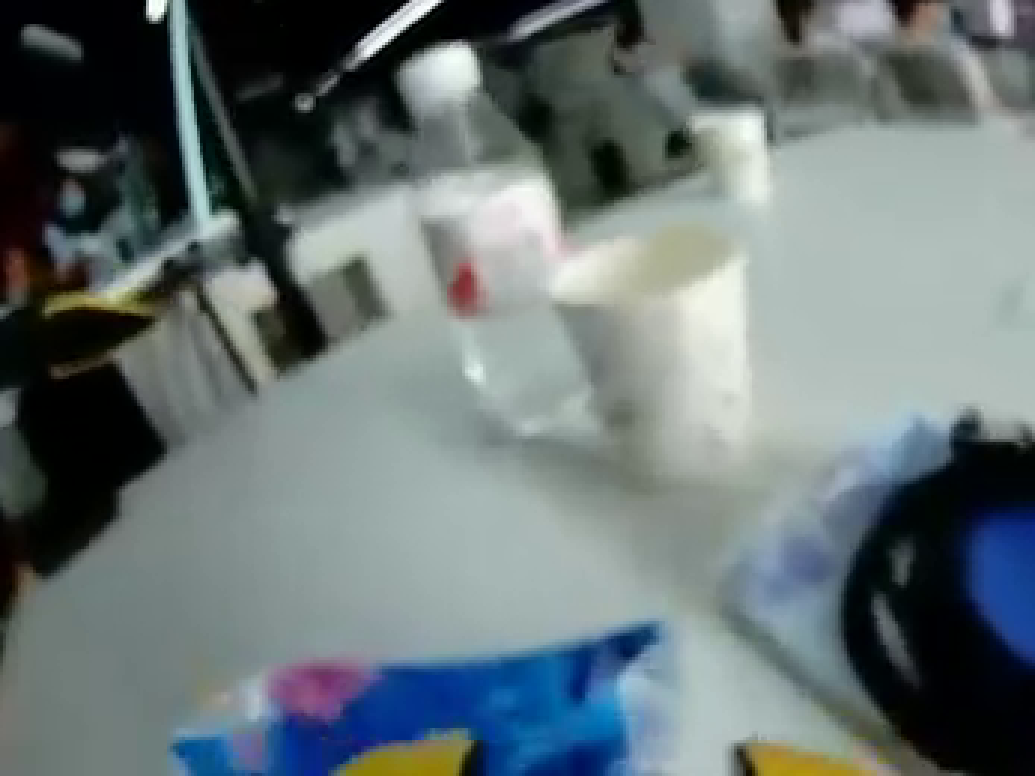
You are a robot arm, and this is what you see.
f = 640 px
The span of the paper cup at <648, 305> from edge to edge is 0.055 m.
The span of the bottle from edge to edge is 0.056 m.
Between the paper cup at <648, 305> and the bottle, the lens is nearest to the paper cup.
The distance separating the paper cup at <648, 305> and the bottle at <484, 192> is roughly 0.098 m.
